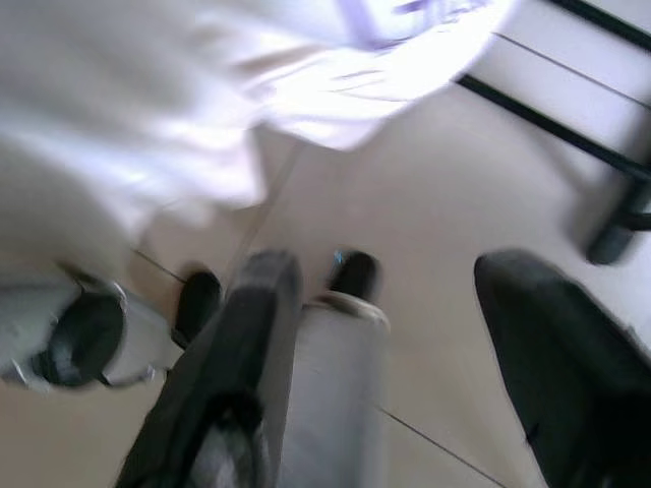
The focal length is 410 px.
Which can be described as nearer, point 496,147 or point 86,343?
point 86,343

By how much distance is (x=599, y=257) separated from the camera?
52.3cm

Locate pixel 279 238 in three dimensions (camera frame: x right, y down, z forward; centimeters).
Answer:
(-6.8, 0.1, 60.0)

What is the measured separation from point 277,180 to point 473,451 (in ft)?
1.580

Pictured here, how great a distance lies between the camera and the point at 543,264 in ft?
0.280

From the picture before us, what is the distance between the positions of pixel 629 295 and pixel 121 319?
60.6 centimetres

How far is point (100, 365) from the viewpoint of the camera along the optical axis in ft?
1.103

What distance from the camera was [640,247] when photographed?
52.5 centimetres

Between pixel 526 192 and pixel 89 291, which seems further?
pixel 526 192

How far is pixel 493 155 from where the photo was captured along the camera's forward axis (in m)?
0.530

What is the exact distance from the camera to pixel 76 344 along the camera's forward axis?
1.016ft

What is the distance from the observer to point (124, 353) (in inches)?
14.98

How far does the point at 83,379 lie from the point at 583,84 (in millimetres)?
628

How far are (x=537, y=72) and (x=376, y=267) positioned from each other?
1.071 ft

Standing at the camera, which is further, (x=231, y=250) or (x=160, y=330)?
(x=231, y=250)

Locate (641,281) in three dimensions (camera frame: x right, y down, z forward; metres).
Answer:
(0.415, 0.058, 0.529)

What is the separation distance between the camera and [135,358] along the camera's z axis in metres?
0.393
